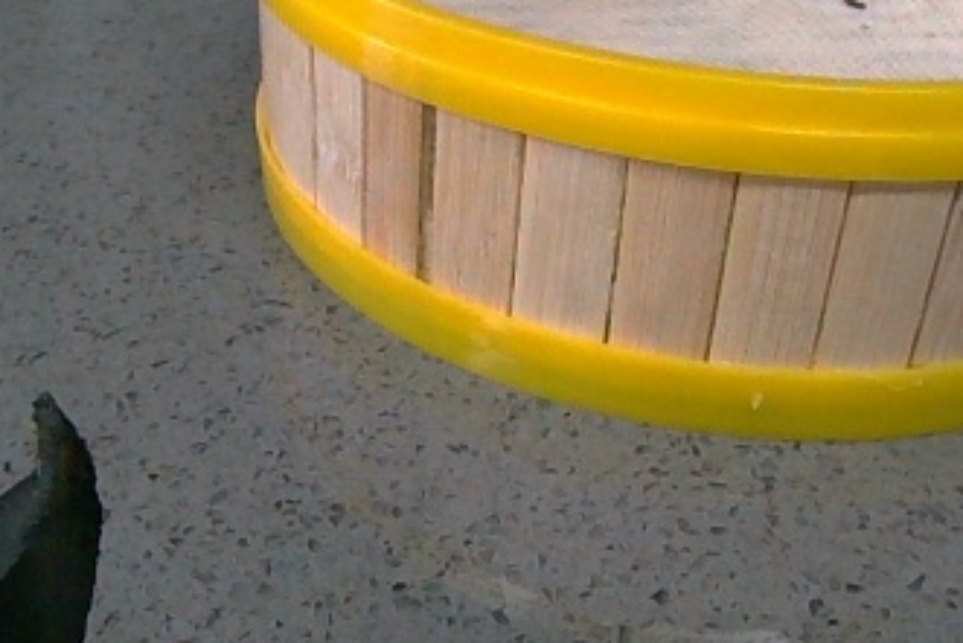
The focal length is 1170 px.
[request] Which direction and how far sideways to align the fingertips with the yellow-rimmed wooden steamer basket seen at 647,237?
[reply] Right: 2.0 cm
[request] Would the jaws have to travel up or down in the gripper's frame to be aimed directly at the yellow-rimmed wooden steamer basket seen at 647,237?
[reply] Down
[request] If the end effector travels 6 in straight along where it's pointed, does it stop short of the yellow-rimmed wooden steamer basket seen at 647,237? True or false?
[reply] False
